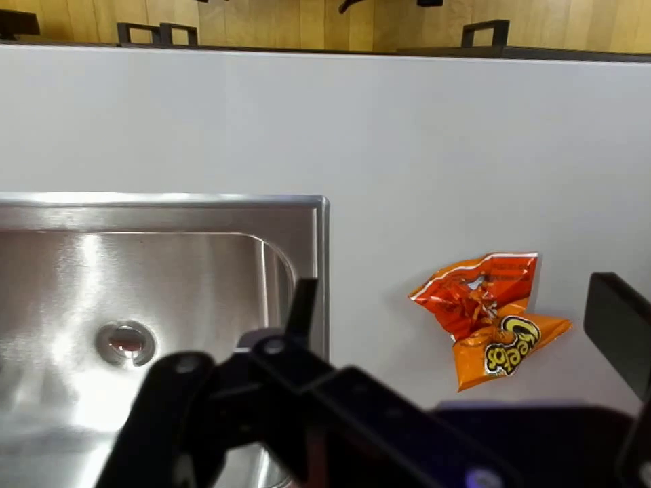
To push the drain toward the snack packet seen at <475, 293>, which side of the drain does my hand go on, left or right, from the camera's view? Answer: Left
If this photo were flipped left to right, which half would the snack packet seen at <475, 293> appear in, right or left? Answer: Left
To move the drain toward the middle of the image, do I slide it right or left? Answer: Right
